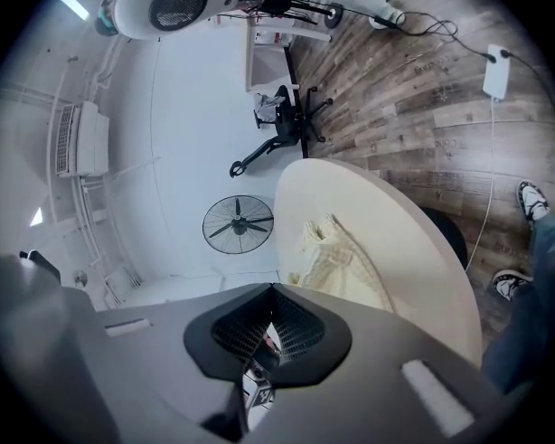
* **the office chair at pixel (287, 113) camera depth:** 1.032 m
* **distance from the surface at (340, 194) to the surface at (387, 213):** 0.070 m
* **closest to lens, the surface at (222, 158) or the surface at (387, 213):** The surface at (387, 213)
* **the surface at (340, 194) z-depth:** 0.163 m
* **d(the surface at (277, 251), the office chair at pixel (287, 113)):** 1.187 m
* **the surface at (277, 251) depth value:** 0.900 m
